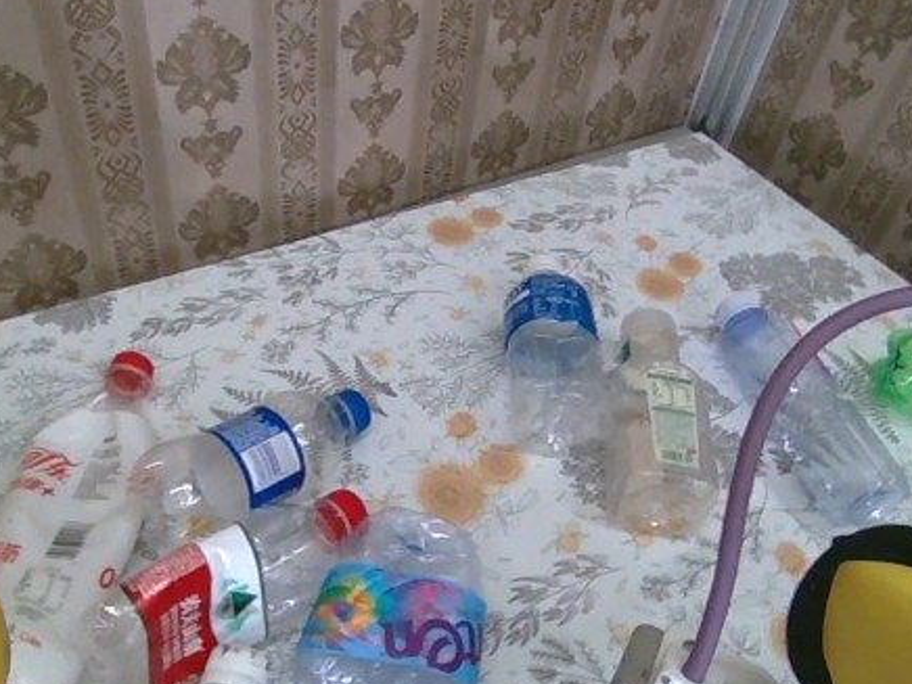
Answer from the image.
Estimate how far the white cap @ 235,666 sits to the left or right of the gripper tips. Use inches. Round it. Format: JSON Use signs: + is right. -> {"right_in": -3}
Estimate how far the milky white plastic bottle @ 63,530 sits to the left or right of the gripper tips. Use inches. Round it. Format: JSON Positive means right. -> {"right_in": -7}
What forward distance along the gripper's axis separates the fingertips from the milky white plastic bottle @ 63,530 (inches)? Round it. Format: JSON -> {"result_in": 11}
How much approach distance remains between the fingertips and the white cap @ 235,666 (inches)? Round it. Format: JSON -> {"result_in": 8}
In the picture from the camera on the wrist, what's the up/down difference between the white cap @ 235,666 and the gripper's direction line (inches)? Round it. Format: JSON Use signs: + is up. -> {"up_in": -10}
